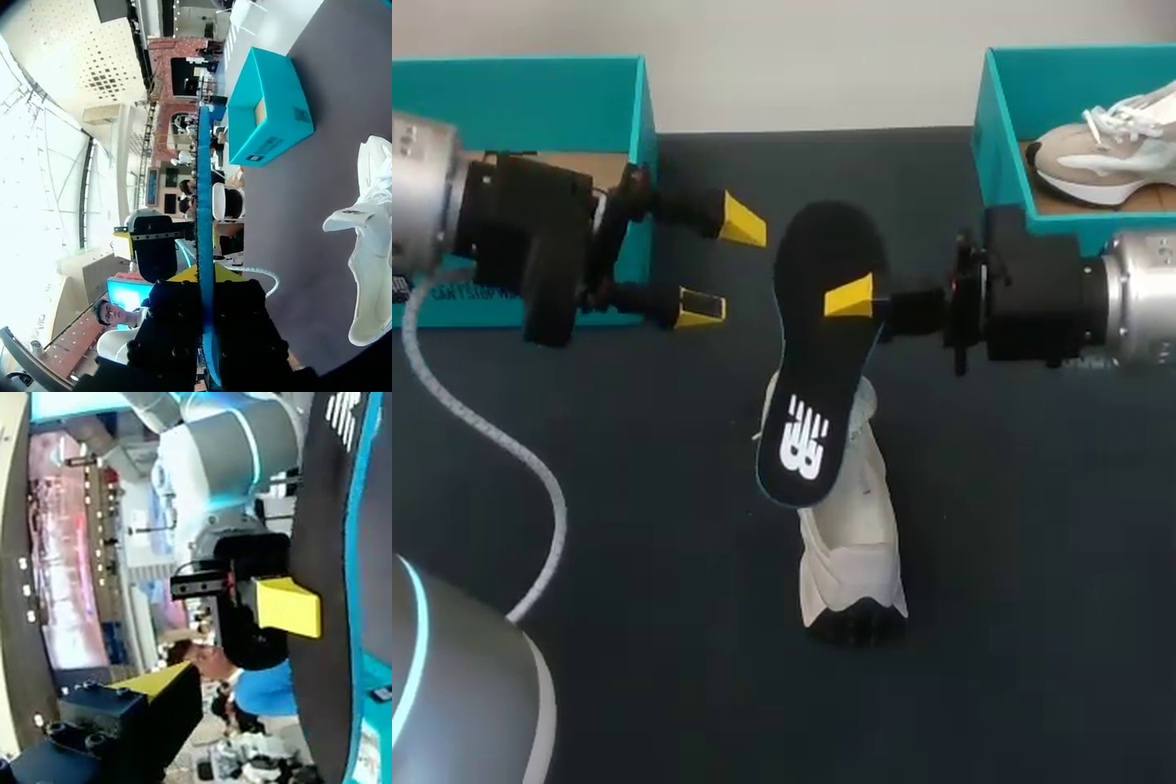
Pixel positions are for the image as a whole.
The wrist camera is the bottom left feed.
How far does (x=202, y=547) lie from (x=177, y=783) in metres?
8.11

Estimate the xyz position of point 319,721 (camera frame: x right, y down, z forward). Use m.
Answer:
(0.060, 0.073, 0.171)

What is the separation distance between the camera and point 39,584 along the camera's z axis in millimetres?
6710

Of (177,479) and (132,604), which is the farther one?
(132,604)

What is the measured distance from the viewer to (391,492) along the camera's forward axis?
526 mm

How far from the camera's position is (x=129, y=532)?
6.65m

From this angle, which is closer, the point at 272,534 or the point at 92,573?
the point at 272,534

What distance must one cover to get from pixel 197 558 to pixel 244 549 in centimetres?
8.4

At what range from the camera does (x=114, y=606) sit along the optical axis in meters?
7.05

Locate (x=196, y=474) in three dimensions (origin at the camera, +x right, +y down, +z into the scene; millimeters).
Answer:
(-4, -123, 378)

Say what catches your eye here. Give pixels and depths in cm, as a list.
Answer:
- insole (334, 512): 13.4 cm

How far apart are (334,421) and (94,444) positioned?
6588 millimetres

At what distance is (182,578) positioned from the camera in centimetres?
25.0

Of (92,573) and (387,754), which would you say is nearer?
(387,754)

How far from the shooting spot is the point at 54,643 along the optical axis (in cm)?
705.0

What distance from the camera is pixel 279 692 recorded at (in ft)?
4.62

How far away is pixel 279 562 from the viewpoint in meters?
0.25

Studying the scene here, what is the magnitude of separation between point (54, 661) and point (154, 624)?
246.3 centimetres
